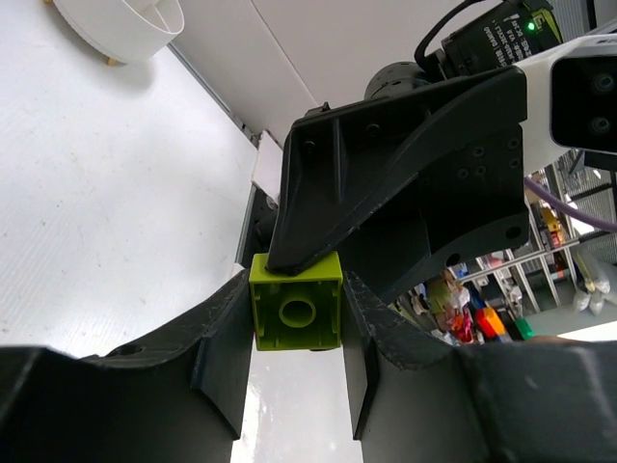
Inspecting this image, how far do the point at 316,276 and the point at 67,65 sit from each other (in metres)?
0.488

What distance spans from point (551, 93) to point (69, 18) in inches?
20.77

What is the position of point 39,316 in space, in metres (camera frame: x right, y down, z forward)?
(-0.233, 0.068, 0.319)

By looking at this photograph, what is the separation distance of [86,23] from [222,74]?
34.0cm

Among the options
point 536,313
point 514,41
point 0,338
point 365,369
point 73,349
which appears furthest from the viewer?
point 536,313

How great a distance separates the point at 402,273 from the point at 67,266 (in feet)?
1.097

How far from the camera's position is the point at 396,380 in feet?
0.171

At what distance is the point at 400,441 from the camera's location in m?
0.063

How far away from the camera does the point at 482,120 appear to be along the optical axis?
0.151m

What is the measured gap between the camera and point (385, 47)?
73.5 centimetres

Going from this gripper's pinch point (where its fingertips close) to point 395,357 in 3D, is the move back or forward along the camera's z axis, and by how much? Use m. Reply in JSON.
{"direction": "back", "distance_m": 0.085}

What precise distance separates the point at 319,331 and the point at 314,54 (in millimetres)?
723

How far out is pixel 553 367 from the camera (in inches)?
1.28

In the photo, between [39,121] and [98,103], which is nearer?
[39,121]

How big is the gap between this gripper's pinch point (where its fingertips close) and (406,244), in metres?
0.058

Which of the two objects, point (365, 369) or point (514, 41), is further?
point (514, 41)

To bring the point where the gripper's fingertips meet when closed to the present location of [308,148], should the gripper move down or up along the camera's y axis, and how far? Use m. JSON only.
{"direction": "up", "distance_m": 0.058}

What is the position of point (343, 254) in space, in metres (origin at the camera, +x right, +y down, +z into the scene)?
(0.015, 0.008, 0.181)

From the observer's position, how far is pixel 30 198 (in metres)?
0.351

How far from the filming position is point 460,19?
0.587 metres

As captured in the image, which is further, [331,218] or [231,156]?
[231,156]

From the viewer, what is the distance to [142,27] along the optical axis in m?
0.461

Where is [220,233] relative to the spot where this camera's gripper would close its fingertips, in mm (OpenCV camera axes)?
(-134, -21, 429)

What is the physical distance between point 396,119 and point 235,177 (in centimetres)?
54.8

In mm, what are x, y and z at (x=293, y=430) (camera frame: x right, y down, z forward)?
(-26, 280, 543)

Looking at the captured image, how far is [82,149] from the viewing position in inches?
16.62

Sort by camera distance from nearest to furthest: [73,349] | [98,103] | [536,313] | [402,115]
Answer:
[402,115], [73,349], [98,103], [536,313]
